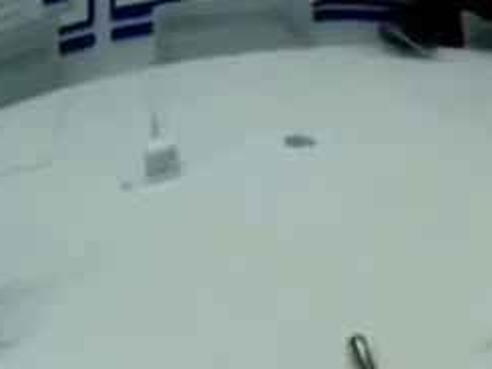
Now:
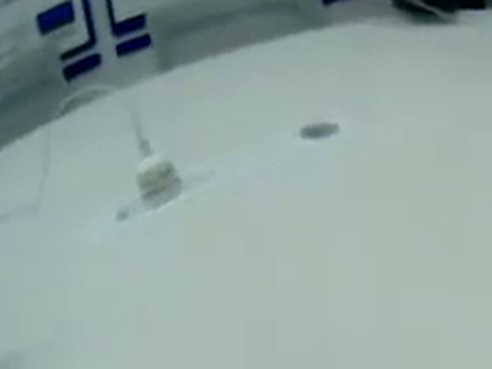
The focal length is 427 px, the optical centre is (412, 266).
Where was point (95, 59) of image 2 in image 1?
[90, 39]
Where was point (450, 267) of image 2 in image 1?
[395, 257]
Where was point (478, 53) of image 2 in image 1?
[448, 91]
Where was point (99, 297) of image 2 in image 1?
[107, 247]
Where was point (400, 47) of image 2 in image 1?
[379, 76]
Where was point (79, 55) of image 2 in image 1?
[76, 32]
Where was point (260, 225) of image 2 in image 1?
[248, 209]
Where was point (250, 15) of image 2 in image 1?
[248, 24]
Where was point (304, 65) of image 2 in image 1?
[292, 80]
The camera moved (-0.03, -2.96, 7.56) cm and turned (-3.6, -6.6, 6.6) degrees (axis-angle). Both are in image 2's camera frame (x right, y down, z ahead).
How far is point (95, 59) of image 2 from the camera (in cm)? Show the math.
In image 1: (90, 39)
Lens distortion: too large to triangulate
Estimated depth ≈ 130.7 cm
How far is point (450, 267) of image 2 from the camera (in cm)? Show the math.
In image 1: (395, 257)
Lens distortion: small
With the camera's turn undone = (395, 257) rotated by (3.6, 6.6, -6.6) degrees = (442, 229)
Parallax in y = 229 - 267 = -38 px
Pixels from centre = 229 - 266 = -37 px
Depth = (focal length * move down - pixels from centre * move ahead) / parallax = (427 * (-2.96) - (-37) * 7.56) / (-38) = (-1263.92 - (-279.72)) / (-38) = -984.2 / (-38) = 25.9 cm
